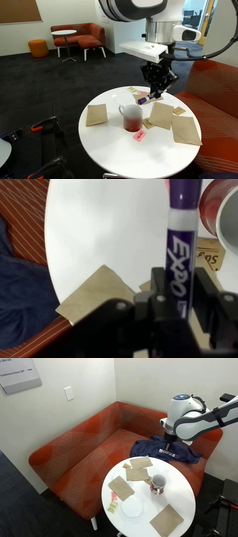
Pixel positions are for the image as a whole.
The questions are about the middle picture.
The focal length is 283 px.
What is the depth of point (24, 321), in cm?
71.4
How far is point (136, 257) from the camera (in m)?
0.41
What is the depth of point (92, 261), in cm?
41.4
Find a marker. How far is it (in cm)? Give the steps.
Position in the image: (184, 192)
Edges: (167, 235), (197, 236)
Apparent span = sqrt((197 - 167)**2 + (236 - 235)**2) = 30 px
Actual span ~ 1.5 cm
Depth = focal length * actual span / apparent span = 283 * 1.5 / 30 = 14.2 cm
